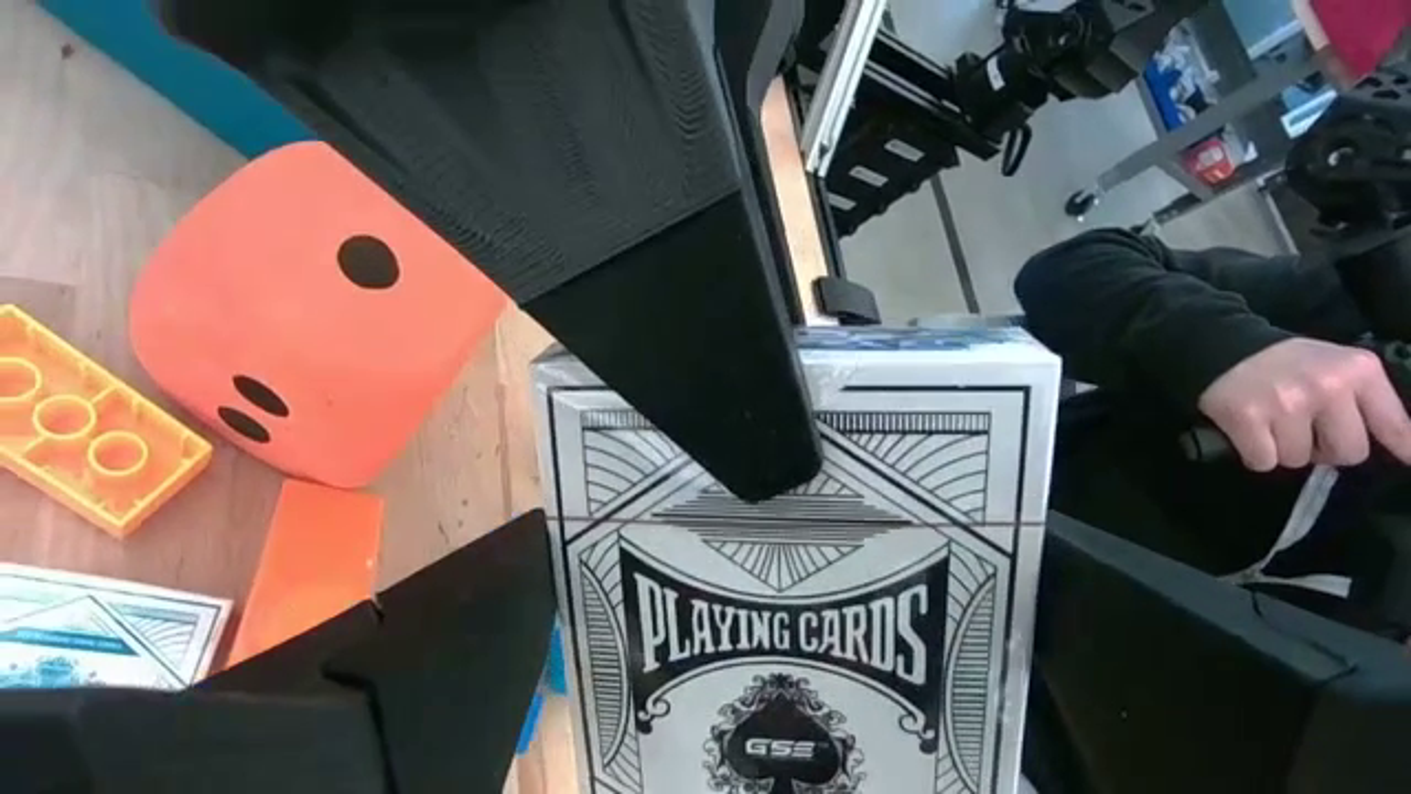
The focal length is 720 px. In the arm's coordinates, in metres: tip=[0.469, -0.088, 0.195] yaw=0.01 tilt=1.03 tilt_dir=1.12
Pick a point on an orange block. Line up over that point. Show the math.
Orange block: pixel (95, 444)
Going straight down, the gripper lands at: (777, 528)
Gap right in the image: about -0.106 m
Gap up in the image: about 0.053 m
Image right, in the arm's axes = (cos(yaw), sin(yaw)) = (cos(0.01), sin(0.01)) = (1.000, 0.010)
Image up, in the arm's axes = (-sin(yaw), cos(yaw)) = (-0.010, 1.000)
Move = gap right * image right + gap up * image up = -0.106 * (1.000, 0.010) + 0.053 * (-0.010, 1.000) = (-0.107, 0.052) m
Goal = tip + move = (0.469, -0.088) + (-0.107, 0.052) = (0.362, -0.036) m
Distance to move = sqrt((-0.107)^2 + 0.052^2) = 0.119 m
Already lined up (within 0.02 m)? 0.119 >= 0.02, so no
